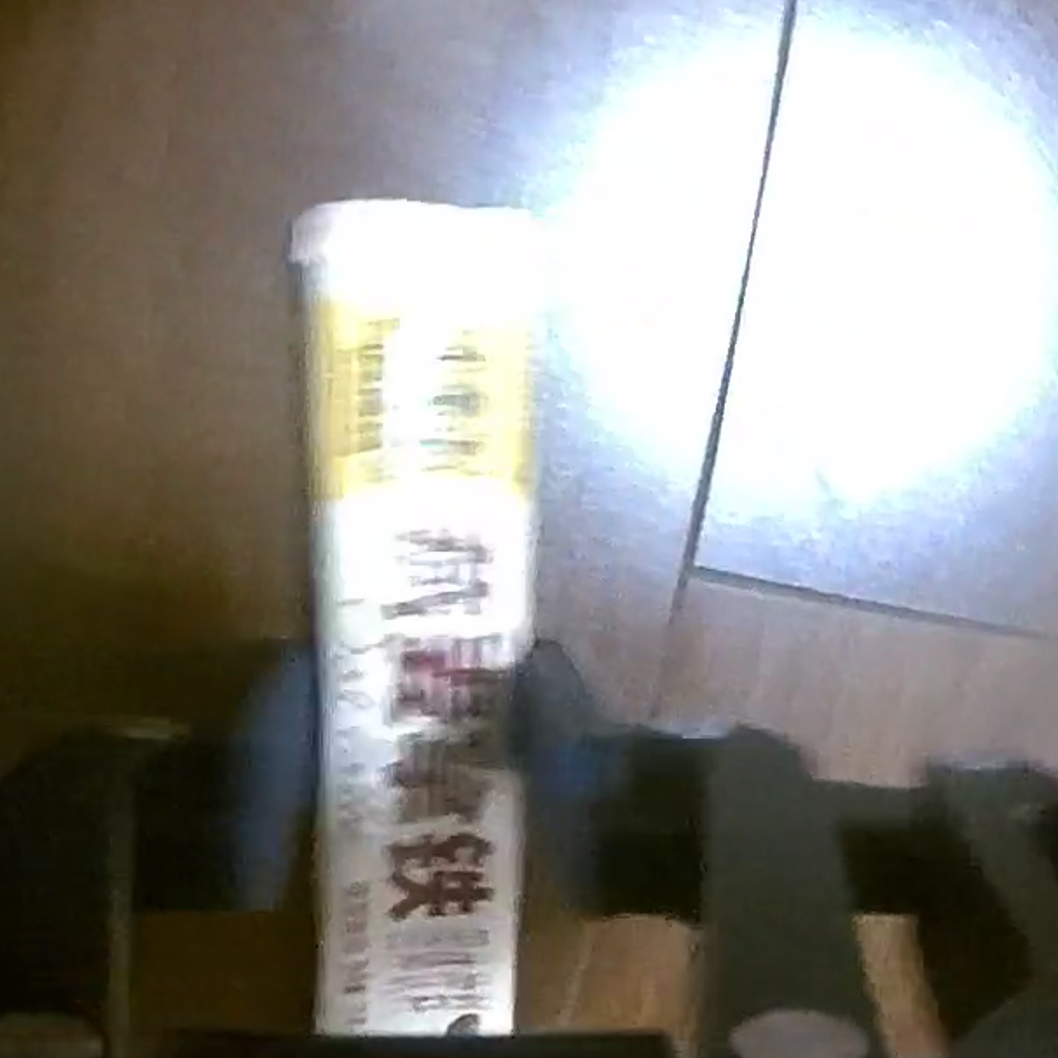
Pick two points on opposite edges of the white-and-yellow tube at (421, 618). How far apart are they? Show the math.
True size: about 2.3 cm
Opposite edges: (313, 618), (533, 618)
Size in the image = 533 - 313 = 220 px
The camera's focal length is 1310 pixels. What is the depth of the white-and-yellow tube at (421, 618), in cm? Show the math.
Distance = focal length * true size / size in the image = 1310 * 2.3 / 220 = 13.7 cm
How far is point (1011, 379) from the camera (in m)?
0.17
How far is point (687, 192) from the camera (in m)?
0.16
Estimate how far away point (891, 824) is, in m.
0.09
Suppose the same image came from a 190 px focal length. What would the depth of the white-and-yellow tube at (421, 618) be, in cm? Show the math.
Distance = focal length * true size / size in the image = 190 * 2.3 / 220 = 2.0 cm
